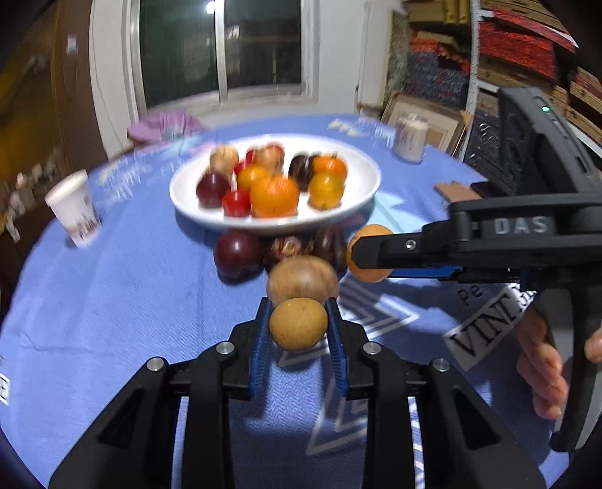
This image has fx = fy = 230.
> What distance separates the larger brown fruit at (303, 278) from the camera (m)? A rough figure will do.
0.13 m.
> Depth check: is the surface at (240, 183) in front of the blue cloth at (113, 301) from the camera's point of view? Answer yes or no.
No.
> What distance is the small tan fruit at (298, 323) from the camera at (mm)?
101 mm.
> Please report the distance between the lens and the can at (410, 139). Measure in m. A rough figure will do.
0.36 m.
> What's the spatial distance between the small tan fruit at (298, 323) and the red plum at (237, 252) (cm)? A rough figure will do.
9 cm.
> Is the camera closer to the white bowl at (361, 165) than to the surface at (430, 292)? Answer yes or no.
No.
